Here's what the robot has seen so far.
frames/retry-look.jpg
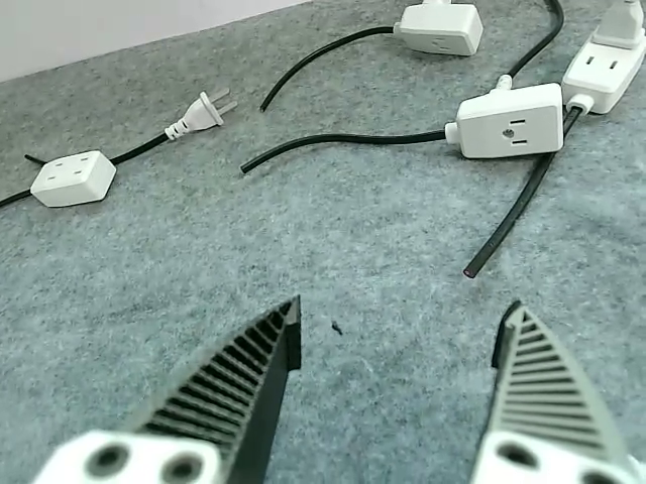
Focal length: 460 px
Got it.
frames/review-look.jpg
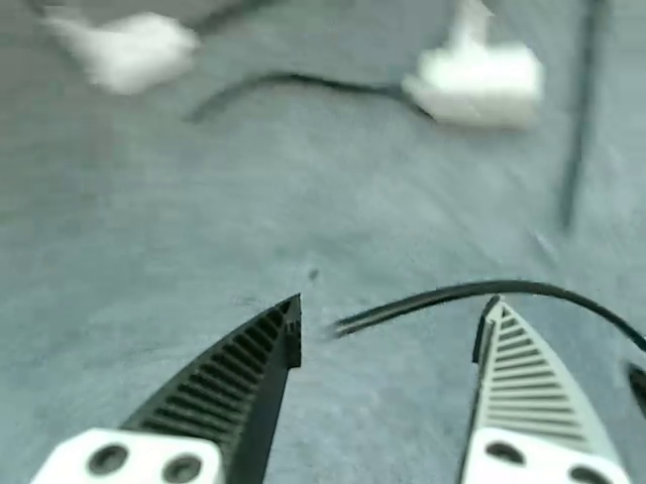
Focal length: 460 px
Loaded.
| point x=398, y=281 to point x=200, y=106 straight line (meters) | 0.15 |
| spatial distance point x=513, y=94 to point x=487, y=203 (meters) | 0.06 |
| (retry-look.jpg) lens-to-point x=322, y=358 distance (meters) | 0.20 |
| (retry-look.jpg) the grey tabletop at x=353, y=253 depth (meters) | 0.23 |
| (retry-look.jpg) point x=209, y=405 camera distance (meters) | 0.09 |
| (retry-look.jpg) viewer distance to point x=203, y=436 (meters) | 0.08 |
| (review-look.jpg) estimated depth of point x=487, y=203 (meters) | 0.23 |
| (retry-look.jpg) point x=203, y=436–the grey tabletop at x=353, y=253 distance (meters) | 0.16 |
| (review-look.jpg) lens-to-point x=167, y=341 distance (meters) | 0.25 |
